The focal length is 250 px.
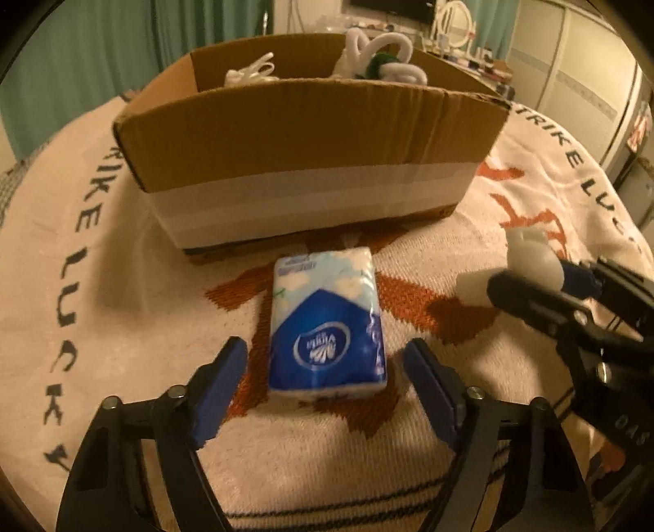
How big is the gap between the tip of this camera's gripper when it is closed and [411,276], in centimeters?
6.4

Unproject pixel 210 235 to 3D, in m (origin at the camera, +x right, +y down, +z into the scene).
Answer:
(-0.064, -0.023, 0.130)

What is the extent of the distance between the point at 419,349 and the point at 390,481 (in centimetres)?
6.9

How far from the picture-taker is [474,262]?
15.6 cm

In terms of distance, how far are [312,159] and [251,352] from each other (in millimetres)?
103

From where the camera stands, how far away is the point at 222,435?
4.14 inches

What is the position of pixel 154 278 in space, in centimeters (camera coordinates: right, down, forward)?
(-12.1, 0.2, 14.9)

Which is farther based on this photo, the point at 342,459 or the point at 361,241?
the point at 361,241

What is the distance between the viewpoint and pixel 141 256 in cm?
15.6

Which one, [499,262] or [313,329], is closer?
[313,329]

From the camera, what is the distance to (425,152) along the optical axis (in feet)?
0.375

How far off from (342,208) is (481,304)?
92mm

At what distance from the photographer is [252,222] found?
0.425 feet

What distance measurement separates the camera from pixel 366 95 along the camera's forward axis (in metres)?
0.080

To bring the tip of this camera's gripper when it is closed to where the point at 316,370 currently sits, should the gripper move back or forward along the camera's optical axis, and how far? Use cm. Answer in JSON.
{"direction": "back", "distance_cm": 3.4}

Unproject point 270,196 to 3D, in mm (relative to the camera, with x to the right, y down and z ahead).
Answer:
(-26, -38, 117)

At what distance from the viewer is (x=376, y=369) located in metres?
0.094

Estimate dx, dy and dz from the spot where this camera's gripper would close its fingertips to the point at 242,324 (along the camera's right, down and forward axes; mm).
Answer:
(-47, -7, 7)

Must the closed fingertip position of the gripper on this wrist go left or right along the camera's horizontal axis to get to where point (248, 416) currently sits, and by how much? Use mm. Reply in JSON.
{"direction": "left", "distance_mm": 39}

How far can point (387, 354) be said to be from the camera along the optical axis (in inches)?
4.69

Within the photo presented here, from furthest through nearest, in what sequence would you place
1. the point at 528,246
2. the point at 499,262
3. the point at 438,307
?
the point at 499,262 > the point at 438,307 > the point at 528,246

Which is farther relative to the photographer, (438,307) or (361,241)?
(361,241)

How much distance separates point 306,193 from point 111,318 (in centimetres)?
16.2

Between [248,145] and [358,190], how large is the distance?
63 millimetres

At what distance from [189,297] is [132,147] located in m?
0.100

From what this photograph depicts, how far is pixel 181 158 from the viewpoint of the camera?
0.085m

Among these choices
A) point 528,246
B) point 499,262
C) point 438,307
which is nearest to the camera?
point 528,246
